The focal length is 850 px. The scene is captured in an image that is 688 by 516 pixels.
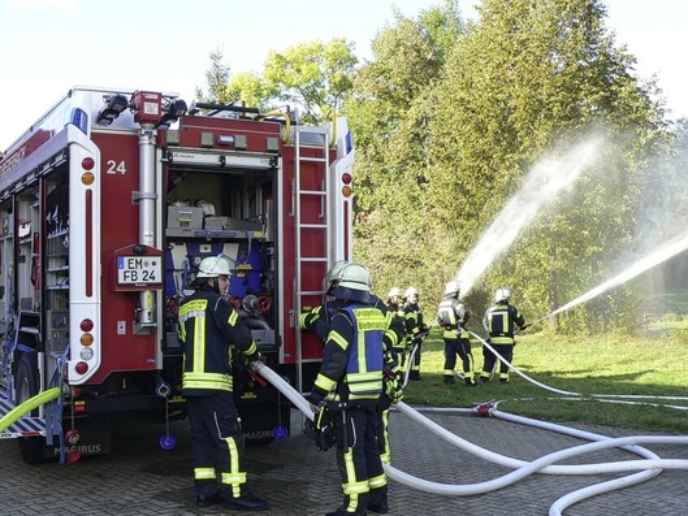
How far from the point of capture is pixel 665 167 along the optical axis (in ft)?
77.1

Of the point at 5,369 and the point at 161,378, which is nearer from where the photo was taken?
the point at 161,378

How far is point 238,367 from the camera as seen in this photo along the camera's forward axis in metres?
6.92

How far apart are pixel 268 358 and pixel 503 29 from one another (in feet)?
61.0

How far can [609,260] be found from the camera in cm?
2322

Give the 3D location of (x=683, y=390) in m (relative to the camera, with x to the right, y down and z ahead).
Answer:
(5.04, 1.97, 12.71)

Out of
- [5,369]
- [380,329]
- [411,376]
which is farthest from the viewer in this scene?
[411,376]

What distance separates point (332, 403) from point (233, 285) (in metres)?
2.06

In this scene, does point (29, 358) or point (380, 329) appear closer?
point (380, 329)

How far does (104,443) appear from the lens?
7174mm

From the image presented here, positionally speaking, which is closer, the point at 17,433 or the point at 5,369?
the point at 17,433

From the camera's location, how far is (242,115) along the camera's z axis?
7.80m

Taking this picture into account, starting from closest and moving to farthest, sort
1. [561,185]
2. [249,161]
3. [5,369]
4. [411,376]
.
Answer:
1. [249,161]
2. [5,369]
3. [411,376]
4. [561,185]

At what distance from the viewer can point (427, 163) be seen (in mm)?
30938

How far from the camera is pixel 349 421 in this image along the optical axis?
597cm

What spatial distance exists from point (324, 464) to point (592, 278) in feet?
56.6

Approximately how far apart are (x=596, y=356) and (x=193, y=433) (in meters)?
13.5

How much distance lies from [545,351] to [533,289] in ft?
17.7

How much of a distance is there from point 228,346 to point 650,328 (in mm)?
20570

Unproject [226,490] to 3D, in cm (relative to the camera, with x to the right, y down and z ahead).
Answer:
(-87, 172, 628)

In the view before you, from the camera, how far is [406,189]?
3307 centimetres

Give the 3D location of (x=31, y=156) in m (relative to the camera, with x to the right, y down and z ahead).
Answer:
(-2.94, -0.96, 7.97)

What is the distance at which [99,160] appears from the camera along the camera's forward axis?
6.77 m
